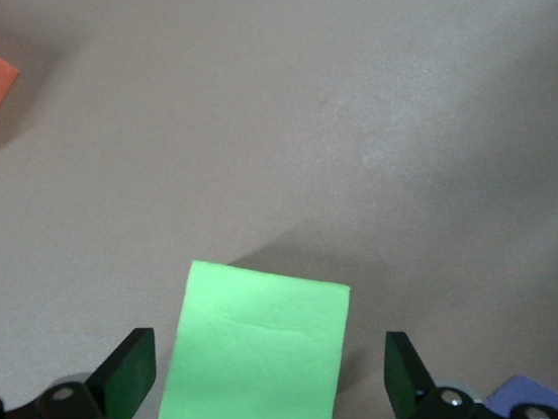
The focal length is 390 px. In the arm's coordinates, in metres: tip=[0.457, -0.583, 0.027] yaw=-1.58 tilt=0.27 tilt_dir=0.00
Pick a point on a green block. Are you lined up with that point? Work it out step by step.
Green block: at (256, 355)
Where the gripper would land: (270, 351)
Offset right in the image ~ -0.003 m
Offset up in the image ~ 0.003 m
Image right, in the arm's axes = (cos(yaw), sin(yaw)) = (cos(-1.58), sin(-1.58)) = (-0.009, -1.000)
Image up, in the arm's axes = (-sin(yaw), cos(yaw)) = (1.000, -0.009)
Move = offset right * image right + offset up * image up = -0.003 * (-0.009, -1.000) + 0.003 * (1.000, -0.009) = (0.003, 0.003) m
Target = tip + move = (0.457, -0.583) + (0.003, 0.003) = (0.460, -0.580) m
Length of the move = sqrt(0.003**2 + 0.003**2) = 0.004 m
Lined up (within 0.02 m)? 0.004 < 0.02, so yes
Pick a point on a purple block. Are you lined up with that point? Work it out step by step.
Purple block: at (521, 391)
Where the gripper would land: (270, 351)
Offset right in the image ~ 0.115 m
Offset up in the image ~ -0.025 m
Image right, in the arm's axes = (cos(yaw), sin(yaw)) = (cos(-1.58), sin(-1.58)) = (-0.009, -1.000)
Image up, in the arm's axes = (-sin(yaw), cos(yaw)) = (1.000, -0.009)
Move = offset right * image right + offset up * image up = 0.115 * (-0.009, -1.000) + (-0.025) * (1.000, -0.009) = (-0.026, -0.115) m
Target = tip + move = (0.457, -0.583) + (-0.026, -0.115) = (0.431, -0.698) m
Length of the move = sqrt((-0.026)**2 + (-0.115)**2) = 0.118 m
Lined up (within 0.02 m)? 0.118 >= 0.02, so no
